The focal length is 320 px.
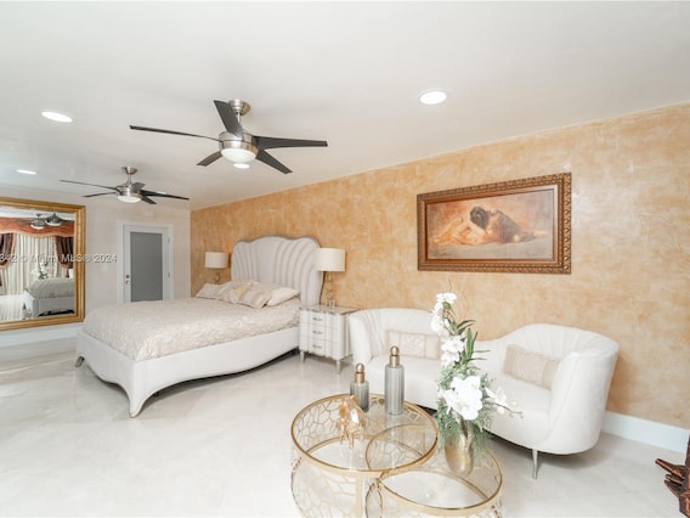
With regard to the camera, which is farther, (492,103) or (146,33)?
(492,103)

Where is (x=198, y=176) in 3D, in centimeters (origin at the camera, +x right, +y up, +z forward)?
(-194, 109, 423)

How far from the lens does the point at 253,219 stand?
18.1 feet

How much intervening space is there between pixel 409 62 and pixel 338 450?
2395mm

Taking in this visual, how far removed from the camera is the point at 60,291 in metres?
5.29

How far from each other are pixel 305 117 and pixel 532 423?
8.60 feet

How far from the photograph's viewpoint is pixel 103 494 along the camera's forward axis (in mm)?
1829

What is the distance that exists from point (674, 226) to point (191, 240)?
7.40 m

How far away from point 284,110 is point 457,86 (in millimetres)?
1193

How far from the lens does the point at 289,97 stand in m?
2.13

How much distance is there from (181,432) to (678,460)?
357 centimetres

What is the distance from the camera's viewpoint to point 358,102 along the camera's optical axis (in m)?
2.21

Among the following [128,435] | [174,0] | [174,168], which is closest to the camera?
[174,0]

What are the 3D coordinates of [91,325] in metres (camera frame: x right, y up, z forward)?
(-2.95, -0.77, 3.73)

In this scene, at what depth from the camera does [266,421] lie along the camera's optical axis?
104 inches

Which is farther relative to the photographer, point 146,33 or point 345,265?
point 345,265

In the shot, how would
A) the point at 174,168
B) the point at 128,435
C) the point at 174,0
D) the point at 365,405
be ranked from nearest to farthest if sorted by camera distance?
1. the point at 174,0
2. the point at 365,405
3. the point at 128,435
4. the point at 174,168

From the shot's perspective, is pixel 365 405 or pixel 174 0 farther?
pixel 365 405

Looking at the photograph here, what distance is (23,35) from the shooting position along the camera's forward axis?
159 cm

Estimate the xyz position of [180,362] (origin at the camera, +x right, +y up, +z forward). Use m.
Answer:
(-1.60, -1.01, 3.10)

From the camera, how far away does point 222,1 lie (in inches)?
53.1

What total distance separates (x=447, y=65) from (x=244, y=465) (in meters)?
2.76

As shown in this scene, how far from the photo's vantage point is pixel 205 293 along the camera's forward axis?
5.18 metres
